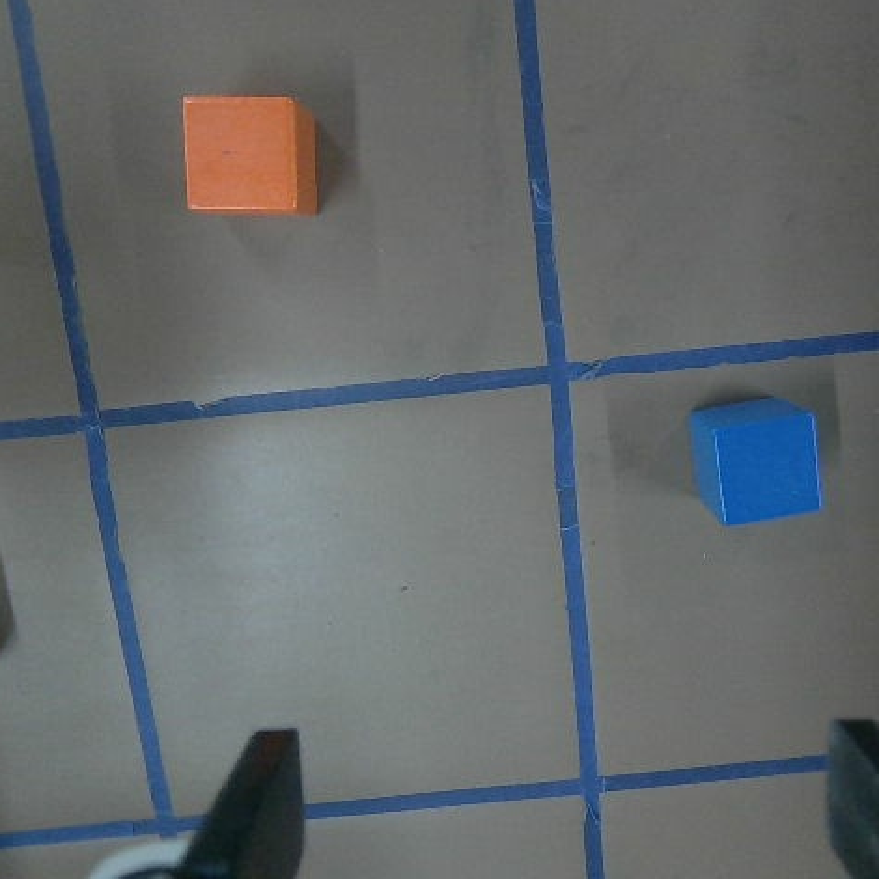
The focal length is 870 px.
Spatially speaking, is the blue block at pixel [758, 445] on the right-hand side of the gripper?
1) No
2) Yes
2
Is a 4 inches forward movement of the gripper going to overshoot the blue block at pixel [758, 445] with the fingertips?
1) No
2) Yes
1
